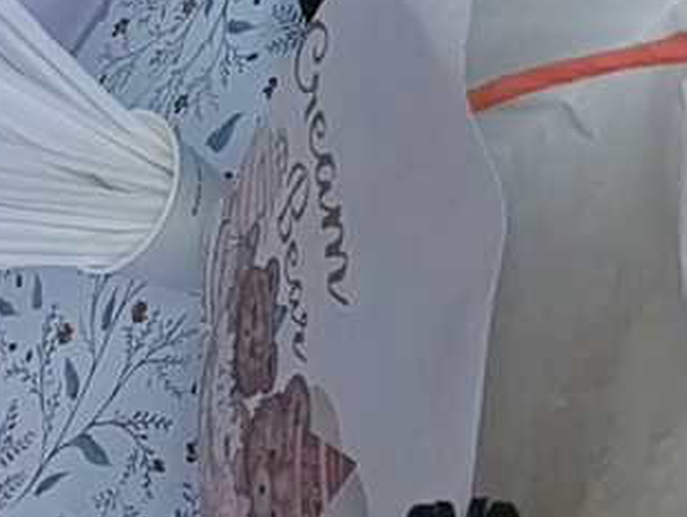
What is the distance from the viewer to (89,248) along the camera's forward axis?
0.361 m

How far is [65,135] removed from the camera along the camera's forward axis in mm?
345

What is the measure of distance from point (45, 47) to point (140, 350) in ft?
0.717

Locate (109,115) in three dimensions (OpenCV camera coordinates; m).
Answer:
(-0.118, -0.068, 0.360)

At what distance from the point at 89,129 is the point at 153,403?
0.611 feet

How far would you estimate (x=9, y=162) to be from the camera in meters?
0.332

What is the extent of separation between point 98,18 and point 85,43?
0.024 m

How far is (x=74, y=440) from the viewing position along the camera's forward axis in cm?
48.6

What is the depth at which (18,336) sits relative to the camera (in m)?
0.543

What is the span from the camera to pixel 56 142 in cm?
34.3

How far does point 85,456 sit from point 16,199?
0.214 meters

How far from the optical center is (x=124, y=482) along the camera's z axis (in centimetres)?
45.6

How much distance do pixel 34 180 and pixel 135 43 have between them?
27.1 cm

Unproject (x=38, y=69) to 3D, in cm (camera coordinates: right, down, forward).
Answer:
(-14.5, -8.3, 32.6)

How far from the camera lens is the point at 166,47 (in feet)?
1.816

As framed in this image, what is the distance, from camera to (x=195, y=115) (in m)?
0.514

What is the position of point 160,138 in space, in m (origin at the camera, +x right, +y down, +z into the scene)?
(-0.094, -0.059, 0.375)

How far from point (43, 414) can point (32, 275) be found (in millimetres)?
110
